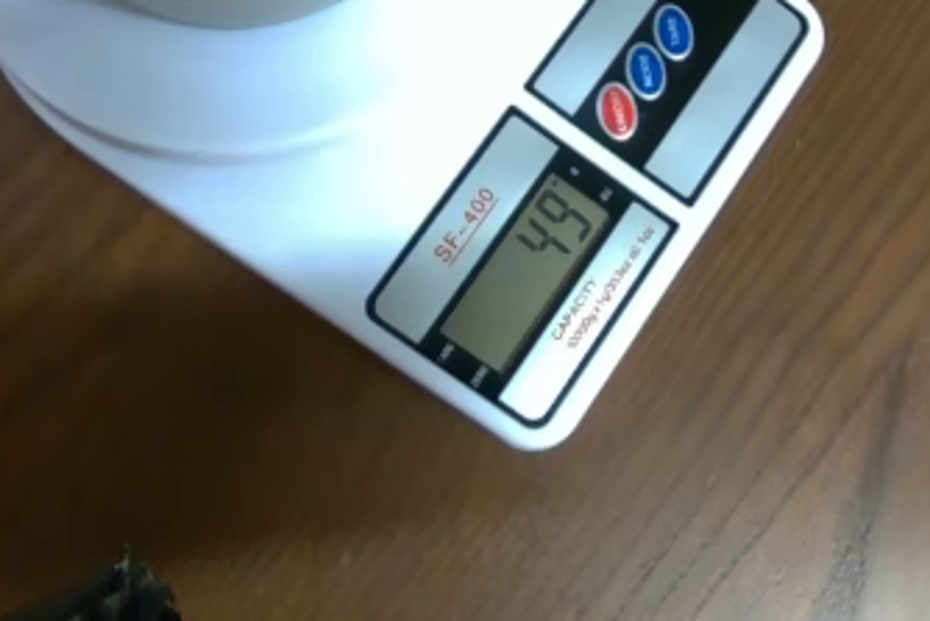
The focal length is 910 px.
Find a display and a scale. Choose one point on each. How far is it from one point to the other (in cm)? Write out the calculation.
Display: at (547, 246), depth ≈ 23.7 cm
Scale: at (460, 148), depth ≈ 23.6 cm
Gap in the image plane ≈ 3.4 cm
Depth gap = 23.7 - 23.6 = 0.1 cm
Straight-line distance = √(gap in the image plane² + depth gap²) = √(3.4² + 0.1²) = 3.4 cm
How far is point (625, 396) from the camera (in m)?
0.248
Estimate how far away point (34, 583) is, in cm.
22.6
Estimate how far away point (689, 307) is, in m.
0.255
